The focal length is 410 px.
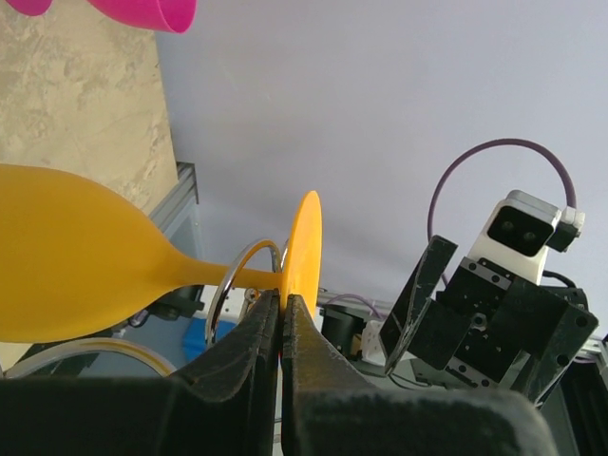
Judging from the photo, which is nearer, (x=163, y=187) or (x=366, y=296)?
(x=163, y=187)

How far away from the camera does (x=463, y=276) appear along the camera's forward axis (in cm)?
34.3

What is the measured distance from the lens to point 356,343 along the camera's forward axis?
657 millimetres

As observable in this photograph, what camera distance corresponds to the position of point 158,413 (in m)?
0.03

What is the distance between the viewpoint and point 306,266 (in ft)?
0.57

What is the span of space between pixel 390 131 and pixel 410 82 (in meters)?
0.09

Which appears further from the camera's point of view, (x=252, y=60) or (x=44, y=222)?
(x=252, y=60)

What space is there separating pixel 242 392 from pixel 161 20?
1.277 ft

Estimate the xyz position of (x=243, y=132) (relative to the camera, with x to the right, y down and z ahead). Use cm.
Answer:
(-11.4, -18.1, 77.4)

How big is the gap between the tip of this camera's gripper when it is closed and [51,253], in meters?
0.09

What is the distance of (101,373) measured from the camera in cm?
64.1

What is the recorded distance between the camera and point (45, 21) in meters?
0.44

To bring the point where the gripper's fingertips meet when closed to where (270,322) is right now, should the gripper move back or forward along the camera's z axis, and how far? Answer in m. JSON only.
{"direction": "back", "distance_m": 0.037}

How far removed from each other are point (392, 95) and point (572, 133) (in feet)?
0.95

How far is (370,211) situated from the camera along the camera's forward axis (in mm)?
813

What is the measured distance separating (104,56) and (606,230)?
33.87 inches

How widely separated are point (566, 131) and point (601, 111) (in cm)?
5.2

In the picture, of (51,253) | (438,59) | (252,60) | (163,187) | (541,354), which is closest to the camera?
(51,253)

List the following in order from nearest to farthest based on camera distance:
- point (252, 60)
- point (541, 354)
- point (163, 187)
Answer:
1. point (541, 354)
2. point (252, 60)
3. point (163, 187)

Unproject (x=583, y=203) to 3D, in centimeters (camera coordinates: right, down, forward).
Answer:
(48.8, -4.2, 70.3)

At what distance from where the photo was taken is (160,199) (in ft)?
2.45

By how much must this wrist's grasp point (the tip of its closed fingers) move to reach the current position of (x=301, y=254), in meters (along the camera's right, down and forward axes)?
(0.006, -0.015, 0.018)

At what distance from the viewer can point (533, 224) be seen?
0.32 m

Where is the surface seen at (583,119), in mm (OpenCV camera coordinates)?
(434, -169, 626)

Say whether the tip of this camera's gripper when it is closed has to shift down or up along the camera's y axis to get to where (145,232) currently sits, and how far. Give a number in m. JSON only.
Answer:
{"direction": "up", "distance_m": 0.024}

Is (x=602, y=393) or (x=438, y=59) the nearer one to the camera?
(x=438, y=59)

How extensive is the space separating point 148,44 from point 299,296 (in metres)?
0.63
